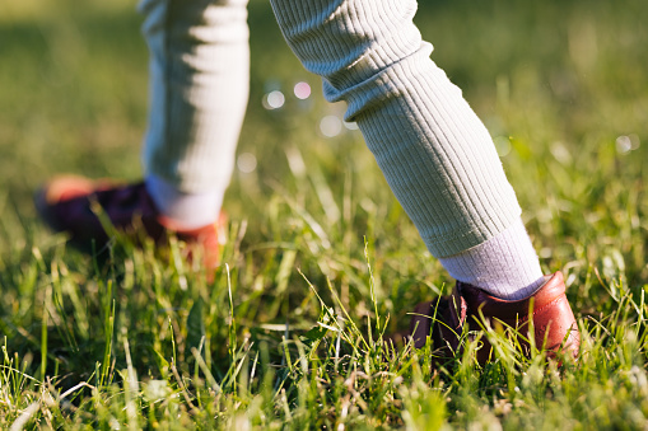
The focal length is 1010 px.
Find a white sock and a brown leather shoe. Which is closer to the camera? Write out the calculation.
White sock: pixel (499, 265), depth ~ 61.4 cm
Brown leather shoe: pixel (120, 212), depth ~ 81.9 cm
Depths: 61.4 < 81.9
Answer: white sock
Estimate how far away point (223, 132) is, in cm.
80.0
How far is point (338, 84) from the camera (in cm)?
61.5
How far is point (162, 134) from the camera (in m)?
0.795
